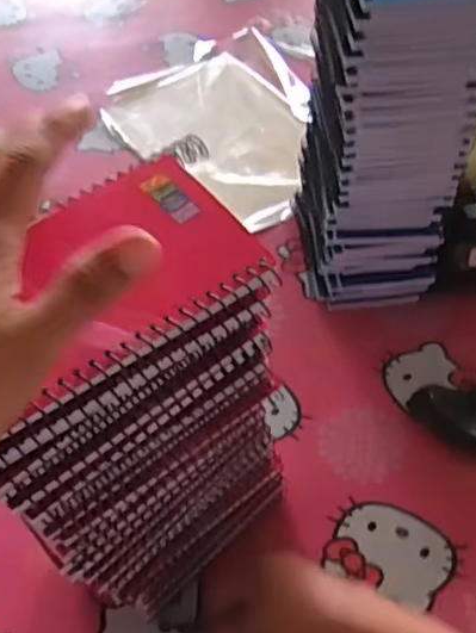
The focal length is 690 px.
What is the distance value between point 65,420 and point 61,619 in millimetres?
279

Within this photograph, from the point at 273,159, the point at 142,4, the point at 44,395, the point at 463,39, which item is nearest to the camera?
the point at 44,395

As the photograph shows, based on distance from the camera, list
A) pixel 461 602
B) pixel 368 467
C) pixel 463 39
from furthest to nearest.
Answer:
pixel 368 467 > pixel 461 602 > pixel 463 39

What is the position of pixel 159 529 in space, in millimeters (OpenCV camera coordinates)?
(-43, 116, 373)

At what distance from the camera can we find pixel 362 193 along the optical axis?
1.662 ft

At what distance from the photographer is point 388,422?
543 mm

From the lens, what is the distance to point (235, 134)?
75.6cm

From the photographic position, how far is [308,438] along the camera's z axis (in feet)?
1.77

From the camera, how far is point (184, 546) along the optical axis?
423 mm

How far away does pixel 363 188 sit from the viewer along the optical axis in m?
0.50

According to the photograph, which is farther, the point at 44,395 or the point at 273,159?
the point at 273,159

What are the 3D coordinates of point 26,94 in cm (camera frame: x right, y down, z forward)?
(-24.7, -26.0, 82.9)

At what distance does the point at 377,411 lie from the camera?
0.55 meters

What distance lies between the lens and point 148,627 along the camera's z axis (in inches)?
17.98

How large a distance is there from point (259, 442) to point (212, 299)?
177mm

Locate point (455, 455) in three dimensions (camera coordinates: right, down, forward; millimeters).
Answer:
(163, 105, 510)

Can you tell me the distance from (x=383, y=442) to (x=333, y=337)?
0.352 ft

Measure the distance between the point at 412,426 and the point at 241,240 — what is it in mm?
310

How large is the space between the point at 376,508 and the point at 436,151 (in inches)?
10.18

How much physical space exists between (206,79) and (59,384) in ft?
2.10

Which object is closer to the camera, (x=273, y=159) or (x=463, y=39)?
(x=463, y=39)

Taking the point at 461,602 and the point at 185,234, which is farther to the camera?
the point at 461,602

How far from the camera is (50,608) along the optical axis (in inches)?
18.51
